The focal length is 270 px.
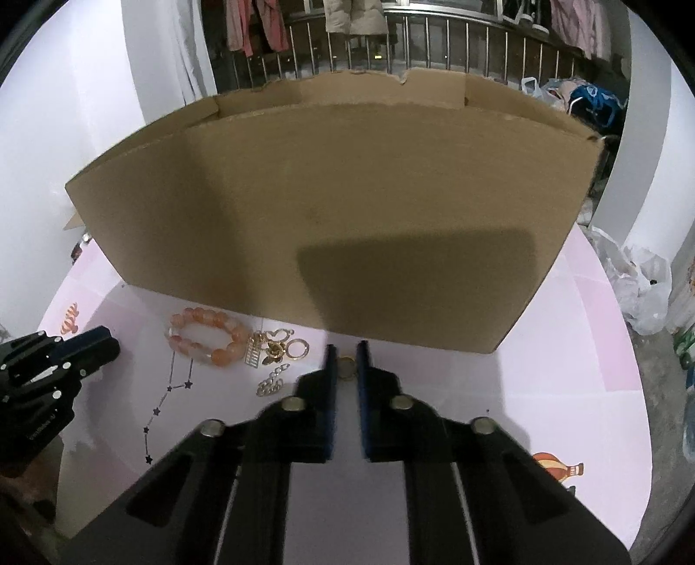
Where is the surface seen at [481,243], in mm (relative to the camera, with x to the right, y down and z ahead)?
(43, -14, 75)

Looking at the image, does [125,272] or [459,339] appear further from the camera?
[125,272]

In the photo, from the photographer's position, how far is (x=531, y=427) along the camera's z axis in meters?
0.099

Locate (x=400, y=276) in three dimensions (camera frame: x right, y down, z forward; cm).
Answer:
(2.1, -0.4, 9.8)

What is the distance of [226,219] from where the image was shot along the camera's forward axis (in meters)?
0.095

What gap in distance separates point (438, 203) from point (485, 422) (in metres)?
0.064

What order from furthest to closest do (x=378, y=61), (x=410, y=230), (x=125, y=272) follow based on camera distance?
1. (x=378, y=61)
2. (x=125, y=272)
3. (x=410, y=230)

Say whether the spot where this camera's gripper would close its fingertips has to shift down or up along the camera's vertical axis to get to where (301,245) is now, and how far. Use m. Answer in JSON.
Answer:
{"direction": "up", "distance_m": 0.052}

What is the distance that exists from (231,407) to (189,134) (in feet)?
0.427

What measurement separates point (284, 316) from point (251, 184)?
0.287ft

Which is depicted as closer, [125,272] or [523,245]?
[523,245]

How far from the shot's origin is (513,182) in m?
0.056

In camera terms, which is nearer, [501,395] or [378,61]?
[501,395]

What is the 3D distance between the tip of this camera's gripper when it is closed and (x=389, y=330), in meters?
0.026

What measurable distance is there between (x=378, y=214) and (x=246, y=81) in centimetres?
256.5

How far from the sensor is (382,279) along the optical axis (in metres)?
0.102

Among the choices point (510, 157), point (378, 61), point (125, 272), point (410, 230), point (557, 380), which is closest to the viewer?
point (510, 157)

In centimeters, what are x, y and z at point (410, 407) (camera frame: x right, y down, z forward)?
(2.0, 3.6, 7.3)

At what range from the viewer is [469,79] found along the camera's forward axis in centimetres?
16.7

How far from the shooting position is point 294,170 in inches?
2.80

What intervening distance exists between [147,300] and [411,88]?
310 millimetres

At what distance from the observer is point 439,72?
0.180 meters

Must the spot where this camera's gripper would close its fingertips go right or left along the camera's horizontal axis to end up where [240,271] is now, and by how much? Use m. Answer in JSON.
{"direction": "left", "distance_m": 0.052}

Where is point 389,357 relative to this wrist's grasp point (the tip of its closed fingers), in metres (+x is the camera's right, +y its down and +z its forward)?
(0.022, 0.000, 0.008)

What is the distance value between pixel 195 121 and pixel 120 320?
224mm

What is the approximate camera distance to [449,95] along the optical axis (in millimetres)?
194

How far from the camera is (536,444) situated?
0.303 feet
